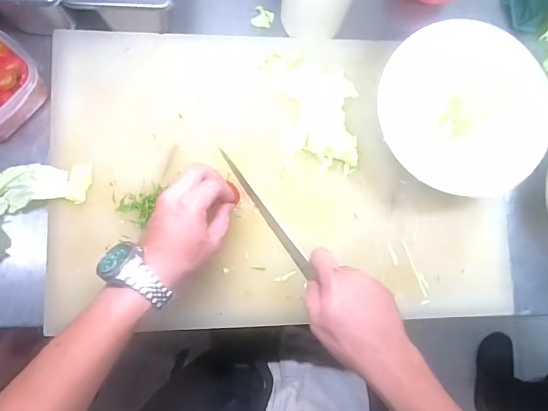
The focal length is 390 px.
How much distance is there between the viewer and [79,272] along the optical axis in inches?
17.23

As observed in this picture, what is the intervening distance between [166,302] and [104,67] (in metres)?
0.283

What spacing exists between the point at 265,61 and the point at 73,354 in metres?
0.373

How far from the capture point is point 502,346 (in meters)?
1.399

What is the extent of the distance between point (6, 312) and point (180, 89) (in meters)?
0.325

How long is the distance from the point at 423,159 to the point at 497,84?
121mm

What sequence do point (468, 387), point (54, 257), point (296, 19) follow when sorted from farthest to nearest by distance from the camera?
point (468, 387)
point (296, 19)
point (54, 257)

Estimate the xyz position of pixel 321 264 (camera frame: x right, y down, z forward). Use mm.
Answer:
(47, 58, 388)

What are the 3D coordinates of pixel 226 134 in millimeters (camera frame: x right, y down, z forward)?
(-57, -84, 469)

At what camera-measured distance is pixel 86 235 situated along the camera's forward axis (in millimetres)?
443

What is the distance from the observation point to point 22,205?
17.32 inches

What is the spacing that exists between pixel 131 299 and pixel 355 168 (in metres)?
0.288

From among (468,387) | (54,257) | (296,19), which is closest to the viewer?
(54,257)

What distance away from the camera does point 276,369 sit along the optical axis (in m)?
0.509

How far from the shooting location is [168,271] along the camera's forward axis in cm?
37.1

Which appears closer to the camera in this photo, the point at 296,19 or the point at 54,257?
the point at 54,257

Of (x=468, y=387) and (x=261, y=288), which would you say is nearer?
(x=261, y=288)

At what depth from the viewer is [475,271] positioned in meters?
0.479

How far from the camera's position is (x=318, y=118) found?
0.476 metres

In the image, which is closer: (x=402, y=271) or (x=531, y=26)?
(x=402, y=271)

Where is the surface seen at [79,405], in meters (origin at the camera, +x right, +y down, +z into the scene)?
(-0.162, 0.166, 0.329)

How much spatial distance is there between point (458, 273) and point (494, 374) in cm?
112.2

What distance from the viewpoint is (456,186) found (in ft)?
1.532
